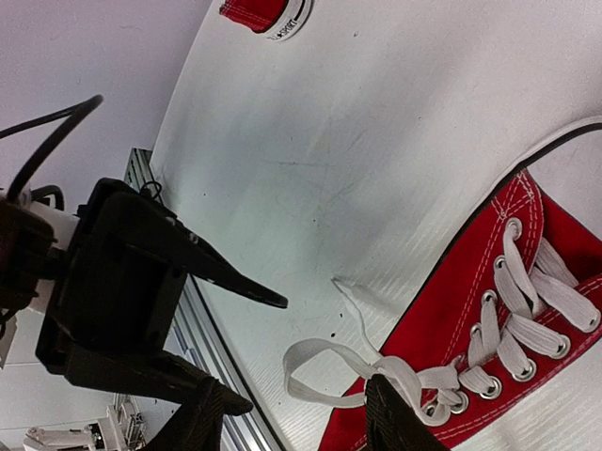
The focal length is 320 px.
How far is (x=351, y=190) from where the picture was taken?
0.224m

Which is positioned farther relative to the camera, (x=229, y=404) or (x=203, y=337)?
(x=203, y=337)

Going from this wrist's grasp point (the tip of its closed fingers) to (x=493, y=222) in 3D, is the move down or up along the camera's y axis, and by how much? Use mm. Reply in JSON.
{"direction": "up", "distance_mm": 53}

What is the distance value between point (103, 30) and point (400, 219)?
0.505 metres

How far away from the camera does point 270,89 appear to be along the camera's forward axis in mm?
297

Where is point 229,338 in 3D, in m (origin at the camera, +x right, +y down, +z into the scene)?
(-0.072, 0.125, 0.341)

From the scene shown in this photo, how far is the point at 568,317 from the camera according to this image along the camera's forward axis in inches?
3.30

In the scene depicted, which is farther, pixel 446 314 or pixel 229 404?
pixel 446 314

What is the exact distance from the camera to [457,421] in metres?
0.105

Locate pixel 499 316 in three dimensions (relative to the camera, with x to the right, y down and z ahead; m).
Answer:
(0.085, 0.037, 0.113)

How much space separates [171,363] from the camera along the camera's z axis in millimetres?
142

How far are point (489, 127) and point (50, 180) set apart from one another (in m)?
0.676

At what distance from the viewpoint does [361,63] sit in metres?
0.217

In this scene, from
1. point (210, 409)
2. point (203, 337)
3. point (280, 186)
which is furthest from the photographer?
point (203, 337)

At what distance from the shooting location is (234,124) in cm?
34.2

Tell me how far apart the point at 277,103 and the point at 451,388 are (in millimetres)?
265

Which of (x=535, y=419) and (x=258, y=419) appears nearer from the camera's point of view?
(x=535, y=419)

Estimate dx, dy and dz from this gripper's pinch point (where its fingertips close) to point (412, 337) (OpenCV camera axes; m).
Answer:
(0.059, 0.006, 0.059)

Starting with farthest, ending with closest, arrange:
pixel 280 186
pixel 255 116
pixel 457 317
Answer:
1. pixel 255 116
2. pixel 280 186
3. pixel 457 317

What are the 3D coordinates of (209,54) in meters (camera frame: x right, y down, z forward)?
(-0.120, -0.243, 0.405)

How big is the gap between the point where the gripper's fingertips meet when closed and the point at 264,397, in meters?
0.235

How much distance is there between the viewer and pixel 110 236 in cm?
12.6

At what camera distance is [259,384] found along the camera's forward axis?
0.983 ft

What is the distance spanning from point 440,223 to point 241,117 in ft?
0.792

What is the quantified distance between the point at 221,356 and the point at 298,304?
0.139 m

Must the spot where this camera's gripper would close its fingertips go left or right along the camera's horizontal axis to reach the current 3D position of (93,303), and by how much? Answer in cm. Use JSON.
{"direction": "left", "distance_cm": 9.2}

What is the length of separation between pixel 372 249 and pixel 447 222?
5.6 cm
